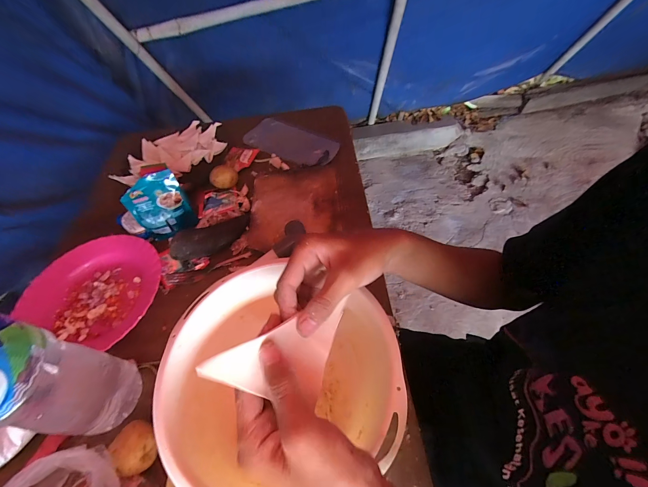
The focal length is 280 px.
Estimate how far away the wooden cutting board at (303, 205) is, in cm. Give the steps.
Edge pixels: (251, 208), (339, 208)
Actual span ≈ 16.6 cm
Span in the image = 339 - 251 = 88 px
Distance from the camera = focal length × actual span / span in the image = 280 × 16.6 / 88 = 52.8 cm
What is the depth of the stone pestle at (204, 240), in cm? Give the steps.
Edge pixels: (168, 246), (249, 223)
Actual span ≈ 14.3 cm
Span in the image = √((249 - 168)² + (246 - 223)²) = 84 px
Distance from the camera = focal length × actual span / span in the image = 280 × 14.3 / 84 = 47.7 cm
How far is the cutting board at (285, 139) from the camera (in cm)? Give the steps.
Edge pixels: (251, 129), (333, 158)
Actual span ≈ 20.0 cm
Span in the image = √((333 - 251)² + (158 - 129)²) = 87 px
Distance from the camera = focal length × actual span / span in the image = 280 × 20.0 / 87 = 64.4 cm
